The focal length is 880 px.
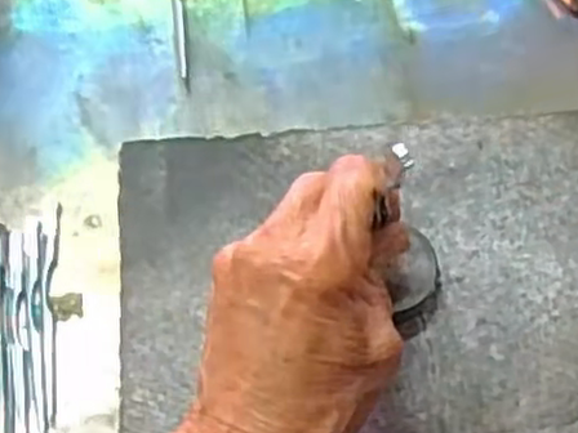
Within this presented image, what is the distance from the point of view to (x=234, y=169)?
0.381 metres

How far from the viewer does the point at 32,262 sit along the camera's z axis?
422mm

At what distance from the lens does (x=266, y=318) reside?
0.867 ft

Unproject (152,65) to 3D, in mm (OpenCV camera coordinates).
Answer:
(-72, -80, 472)

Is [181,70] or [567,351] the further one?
[181,70]

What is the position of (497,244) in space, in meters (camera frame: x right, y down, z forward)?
(0.088, 0.012, 0.370)

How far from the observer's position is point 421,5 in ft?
1.608

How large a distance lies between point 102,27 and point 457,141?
0.209m

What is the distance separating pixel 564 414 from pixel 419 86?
0.194 metres

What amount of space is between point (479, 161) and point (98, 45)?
0.711 ft

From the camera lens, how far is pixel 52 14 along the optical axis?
48.6 cm

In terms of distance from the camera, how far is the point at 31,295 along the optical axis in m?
0.416

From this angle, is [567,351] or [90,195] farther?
[90,195]

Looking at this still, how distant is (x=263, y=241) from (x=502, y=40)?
262 mm

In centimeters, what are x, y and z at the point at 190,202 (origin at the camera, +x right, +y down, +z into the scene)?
(-4.2, -0.5, 37.6)

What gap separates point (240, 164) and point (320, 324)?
13.5 centimetres

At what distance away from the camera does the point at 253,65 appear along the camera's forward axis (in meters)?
0.470

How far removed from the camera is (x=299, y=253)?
10.33 inches

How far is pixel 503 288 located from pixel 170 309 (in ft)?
0.449

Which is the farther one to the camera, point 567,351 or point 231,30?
point 231,30

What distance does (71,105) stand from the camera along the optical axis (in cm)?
46.2
